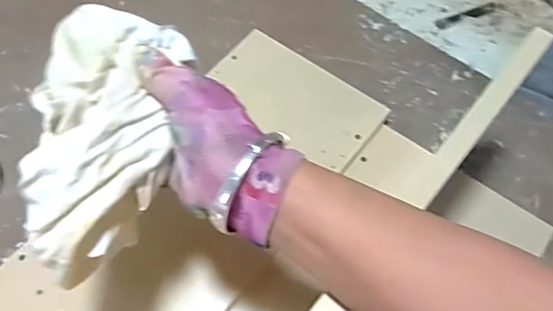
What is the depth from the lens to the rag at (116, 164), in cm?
29.9
